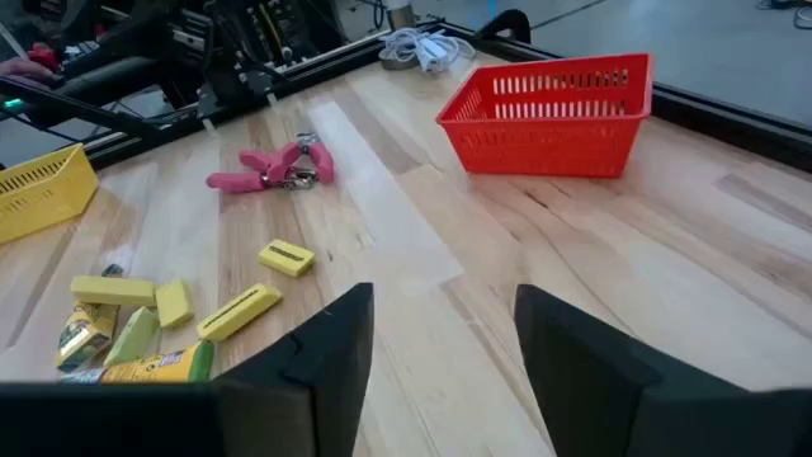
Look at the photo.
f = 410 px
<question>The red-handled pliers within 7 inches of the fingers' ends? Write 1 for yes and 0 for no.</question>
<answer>0</answer>
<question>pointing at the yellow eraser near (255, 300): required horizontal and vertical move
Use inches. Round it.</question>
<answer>Left: 5 inches, down: 4 inches</answer>
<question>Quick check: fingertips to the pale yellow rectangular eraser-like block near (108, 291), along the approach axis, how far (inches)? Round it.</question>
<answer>Approximately 7 inches</answer>
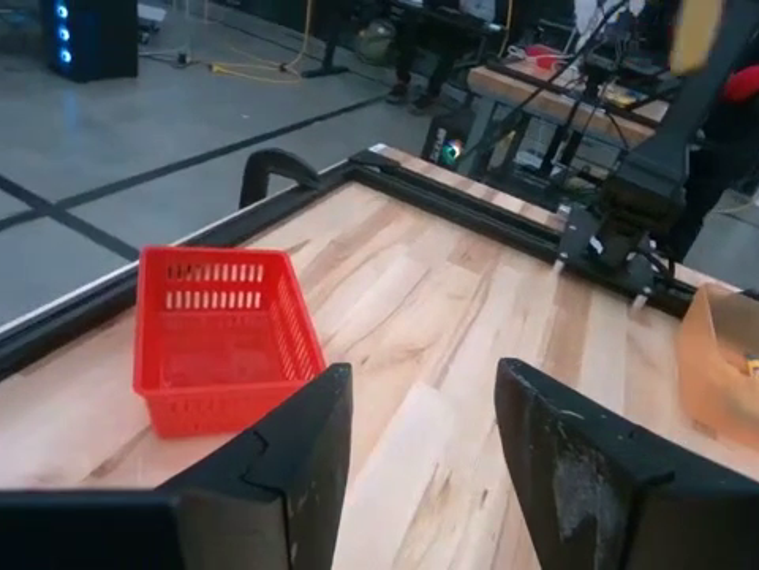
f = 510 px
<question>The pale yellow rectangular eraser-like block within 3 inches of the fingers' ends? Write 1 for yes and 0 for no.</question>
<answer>0</answer>
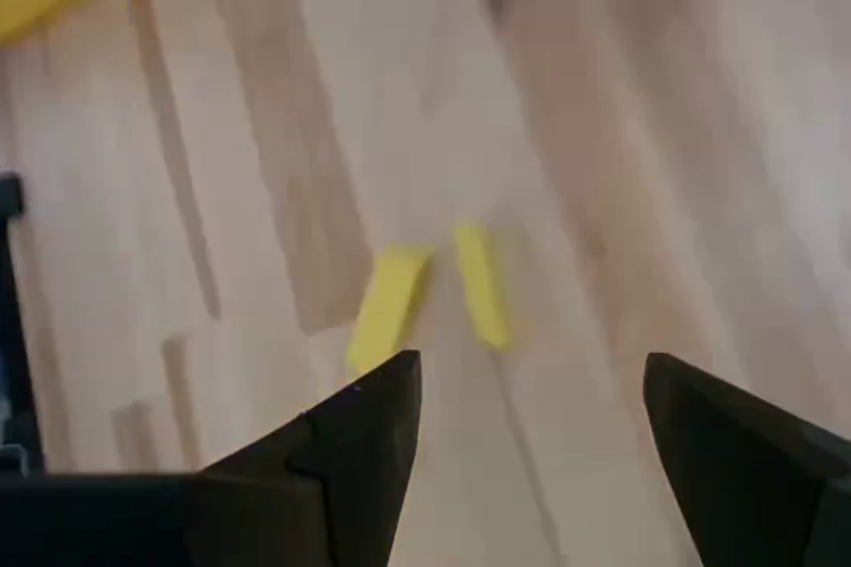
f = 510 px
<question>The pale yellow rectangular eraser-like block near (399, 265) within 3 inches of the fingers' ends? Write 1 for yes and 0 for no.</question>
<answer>0</answer>
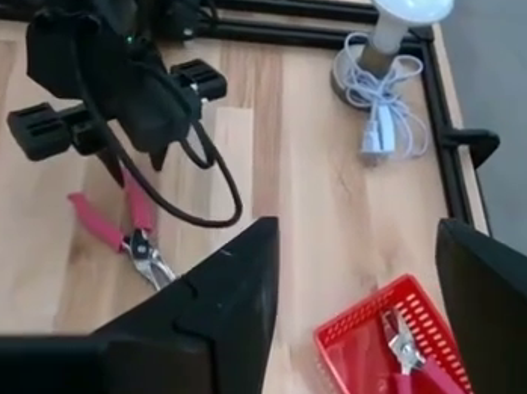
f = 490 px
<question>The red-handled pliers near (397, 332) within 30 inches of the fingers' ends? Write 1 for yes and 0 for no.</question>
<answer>1</answer>
